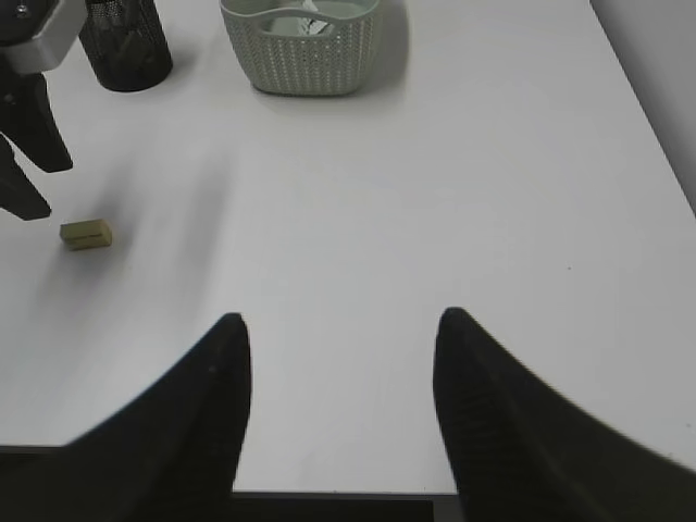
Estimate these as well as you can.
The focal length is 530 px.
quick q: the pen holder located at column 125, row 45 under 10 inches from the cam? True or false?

False

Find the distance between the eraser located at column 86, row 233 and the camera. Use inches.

The distance between the lens and the eraser located at column 86, row 233 is 16 inches.

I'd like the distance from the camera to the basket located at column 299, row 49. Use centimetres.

From the lens, the basket located at column 299, row 49 is about 47 centimetres away.

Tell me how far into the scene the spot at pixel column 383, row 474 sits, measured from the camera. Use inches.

The spot at pixel column 383, row 474 appears at a camera distance of 12 inches.

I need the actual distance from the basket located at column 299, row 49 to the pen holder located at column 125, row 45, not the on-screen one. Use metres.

The actual distance between the basket located at column 299, row 49 and the pen holder located at column 125, row 45 is close to 0.17 metres.

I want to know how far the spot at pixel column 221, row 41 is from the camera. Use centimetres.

Relative to the camera, the spot at pixel column 221, row 41 sits at a depth of 59 centimetres.

